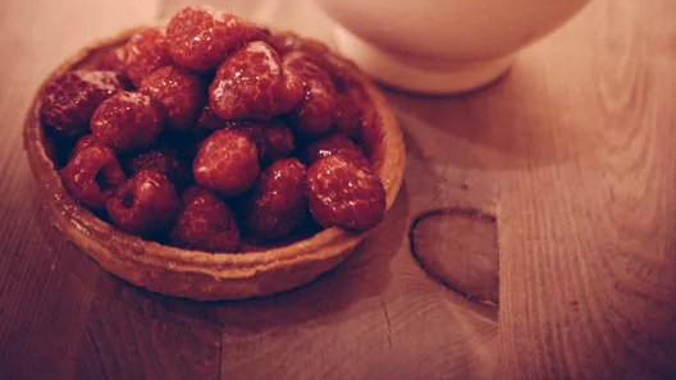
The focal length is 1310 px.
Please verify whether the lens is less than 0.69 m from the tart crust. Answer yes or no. Yes
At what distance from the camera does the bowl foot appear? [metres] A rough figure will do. 0.43 m
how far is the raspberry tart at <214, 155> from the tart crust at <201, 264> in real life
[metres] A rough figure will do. 0.03 m
